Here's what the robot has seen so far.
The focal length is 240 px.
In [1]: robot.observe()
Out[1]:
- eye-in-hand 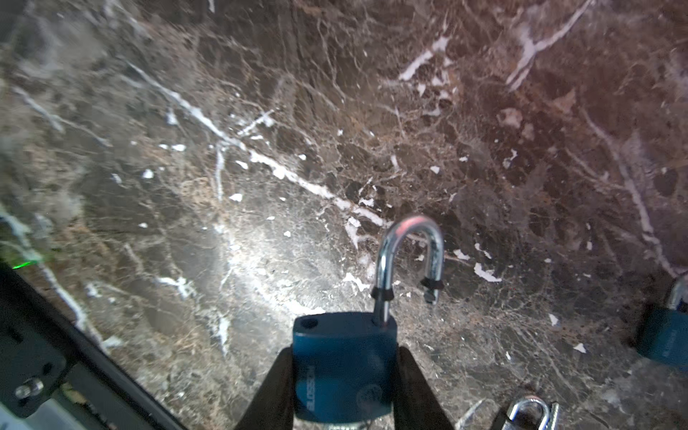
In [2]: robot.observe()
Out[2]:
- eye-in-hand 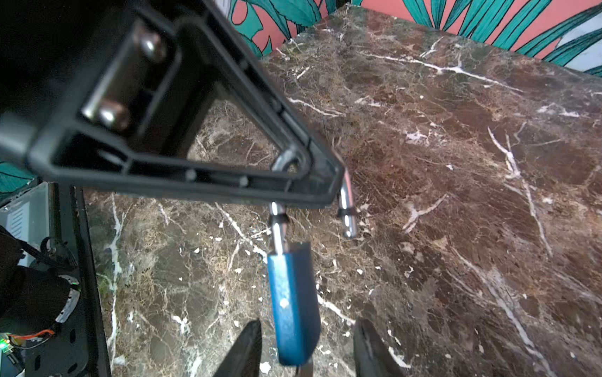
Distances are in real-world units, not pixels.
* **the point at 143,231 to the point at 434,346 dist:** 0.391m
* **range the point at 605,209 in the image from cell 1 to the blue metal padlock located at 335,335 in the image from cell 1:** 0.208m
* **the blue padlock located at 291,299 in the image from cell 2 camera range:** 0.079m
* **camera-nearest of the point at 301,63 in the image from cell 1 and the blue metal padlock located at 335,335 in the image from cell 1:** the blue metal padlock located at 335,335 in the image from cell 1
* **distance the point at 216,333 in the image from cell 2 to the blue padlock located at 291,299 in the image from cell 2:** 0.226m
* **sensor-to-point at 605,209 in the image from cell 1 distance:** 0.166m
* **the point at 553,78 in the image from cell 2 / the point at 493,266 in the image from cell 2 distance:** 0.309m
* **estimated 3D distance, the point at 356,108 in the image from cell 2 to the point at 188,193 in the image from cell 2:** 0.376m
